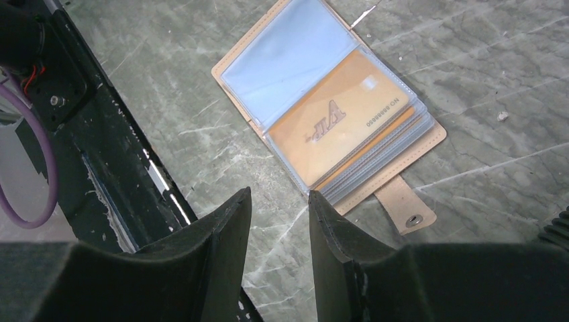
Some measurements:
<question>Estimate the physical length of the gold card at (356, 100) from the picture. Use cm. Reply in plain English.</question>
<answer>Best guess, 9cm.</answer>
<question>Give me the depth of the gold card at (356, 100). Use cm. Reply in plain English.</question>
<answer>19cm from the camera.</answer>
